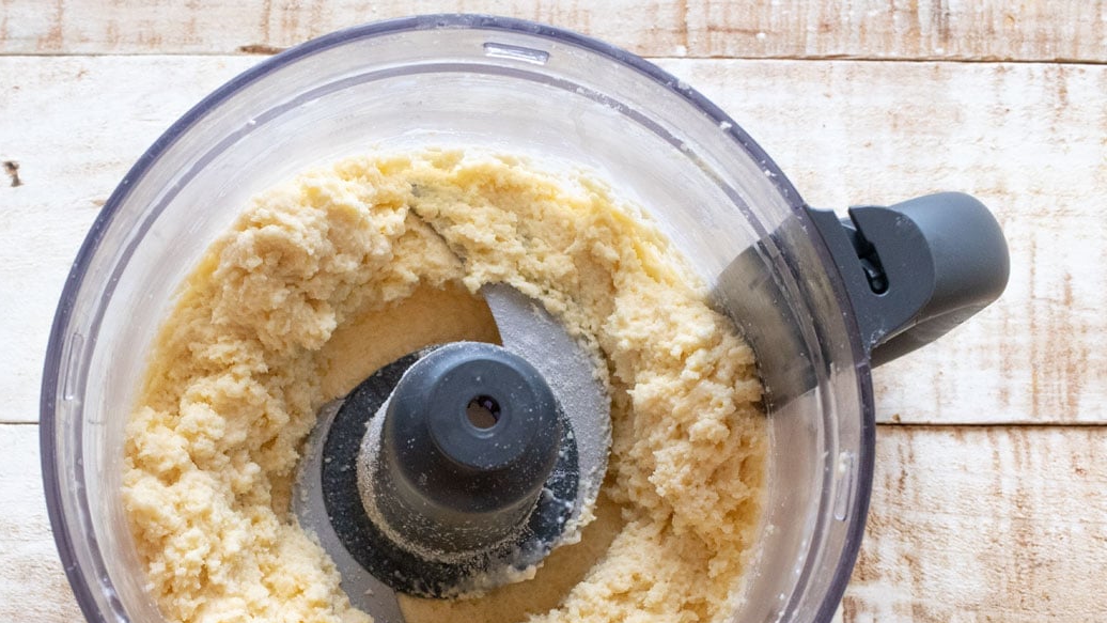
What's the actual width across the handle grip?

1.4 in

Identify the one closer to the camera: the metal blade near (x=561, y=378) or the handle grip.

the handle grip

